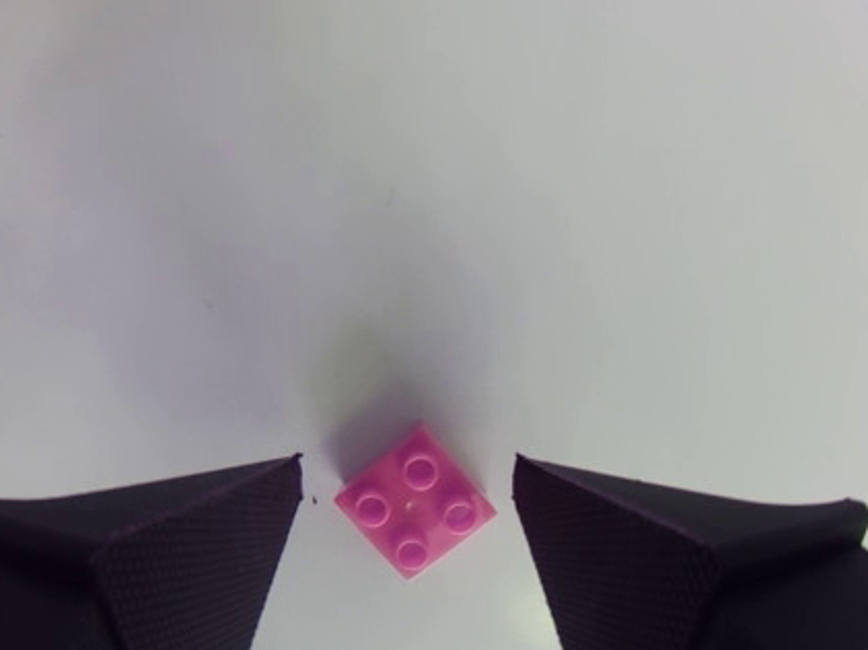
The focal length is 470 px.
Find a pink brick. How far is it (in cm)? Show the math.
Location: (412, 502)
Endpoints: (370, 541), (457, 468)
Size in the image = sqrt((457 - 370)^2 + (541 - 468)^2) = 114 px
Real size: about 3.1 cm
Depth = focal length * real size / size in the image = 470 * 3.1 / 114 = 12.8 cm
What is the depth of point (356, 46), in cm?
14.0
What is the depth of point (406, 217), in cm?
13.8
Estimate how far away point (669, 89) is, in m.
0.14
